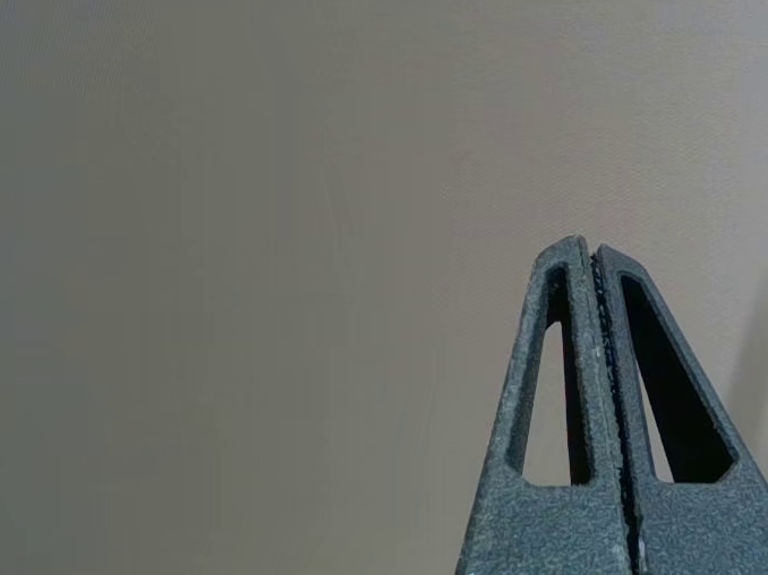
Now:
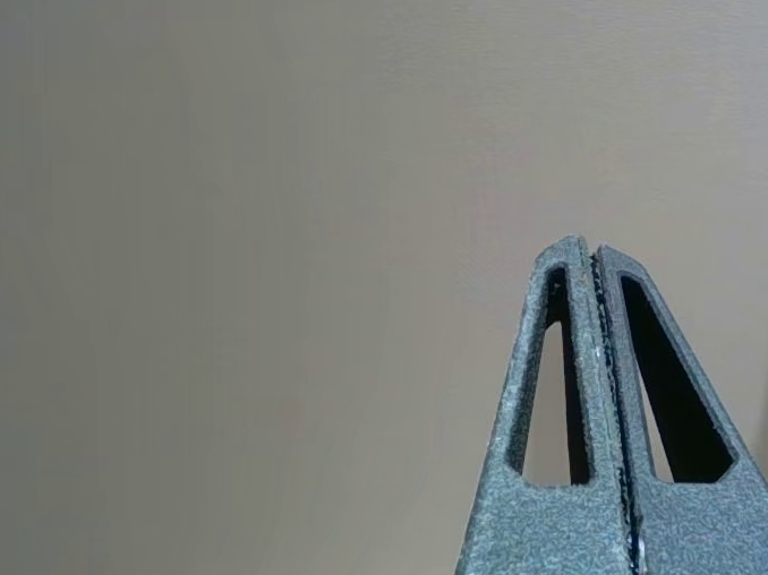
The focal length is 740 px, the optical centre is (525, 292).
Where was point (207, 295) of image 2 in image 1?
[435, 278]
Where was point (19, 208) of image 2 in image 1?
[265, 186]
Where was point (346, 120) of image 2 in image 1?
[608, 102]
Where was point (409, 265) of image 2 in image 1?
[641, 250]
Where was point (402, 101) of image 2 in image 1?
[668, 84]
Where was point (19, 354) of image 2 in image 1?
[234, 335]
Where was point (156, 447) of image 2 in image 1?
[352, 431]
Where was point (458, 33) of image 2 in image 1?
[737, 16]
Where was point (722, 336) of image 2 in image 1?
out of view
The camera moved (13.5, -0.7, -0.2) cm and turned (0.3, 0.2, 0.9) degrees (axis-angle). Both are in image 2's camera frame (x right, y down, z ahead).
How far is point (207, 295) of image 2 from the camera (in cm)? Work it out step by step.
In image 1: (435, 278)
Lens distortion: small
With the camera's turn undone = (435, 278) rotated by (-0.3, -0.2, -0.9) degrees = (432, 283)
Disparity in x = 432 − 207 = 225 px
Pixels from centre = 432 − 525 = -93 px
Depth = (focal length × move right − pixels from centre × move ahead) / disparity = (740 × 13.5 − (-93) × (-0.2)) / 225 = (9990 − 18.6) / 225 = 9971.4 / 225 = 44.3 cm
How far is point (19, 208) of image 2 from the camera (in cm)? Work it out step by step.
In image 1: (265, 186)
Lens distortion: small
With the camera's turn undone = (265, 186) rotated by (-0.3, -0.2, -0.9) degrees = (261, 194)
Disparity in x = 261 − 19 = 242 px
Pixels from centre = 261 − 525 = -264 px
Depth = (focal length × move right − pixels from centre × move ahead) / disparity = (740 × 13.5 − (-264) × (-0.2)) / 242 = (9990 − 52.8) / 242 = 9937.2 / 242 = 41.1 cm
